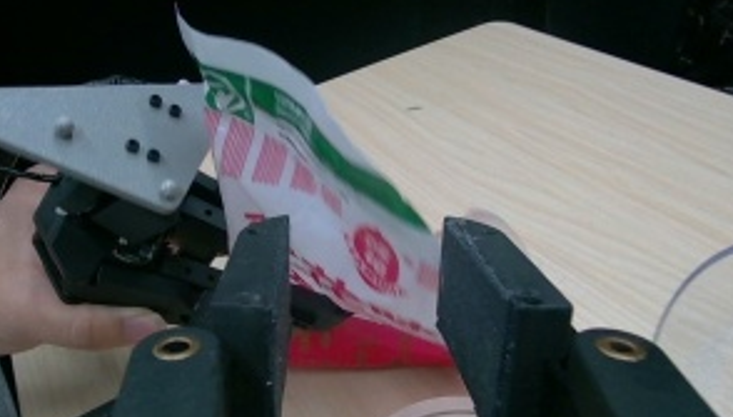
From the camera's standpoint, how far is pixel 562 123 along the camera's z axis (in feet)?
1.601

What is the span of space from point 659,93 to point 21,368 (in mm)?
557

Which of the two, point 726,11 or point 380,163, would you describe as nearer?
point 380,163

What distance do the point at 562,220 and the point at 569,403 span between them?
33.2 centimetres

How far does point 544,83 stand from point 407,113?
0.463ft

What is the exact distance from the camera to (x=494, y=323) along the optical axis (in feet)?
0.262

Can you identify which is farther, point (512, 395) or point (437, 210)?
point (437, 210)

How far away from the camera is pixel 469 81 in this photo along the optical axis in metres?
0.562

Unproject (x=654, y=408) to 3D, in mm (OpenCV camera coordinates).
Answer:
(31, 22, 60)

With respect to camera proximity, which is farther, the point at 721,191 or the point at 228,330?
the point at 721,191

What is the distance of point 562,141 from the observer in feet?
1.532

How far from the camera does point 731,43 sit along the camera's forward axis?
5.663 feet

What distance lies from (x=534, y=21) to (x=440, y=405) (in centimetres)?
158.2

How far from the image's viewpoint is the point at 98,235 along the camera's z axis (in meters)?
0.194

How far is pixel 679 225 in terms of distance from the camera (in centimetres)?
37.7

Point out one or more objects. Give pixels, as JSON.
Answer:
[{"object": "packet", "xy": [342, 215]}]

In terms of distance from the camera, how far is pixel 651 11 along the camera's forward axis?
1469mm

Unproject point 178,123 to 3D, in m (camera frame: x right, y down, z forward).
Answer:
(-0.062, -0.028, 0.175)
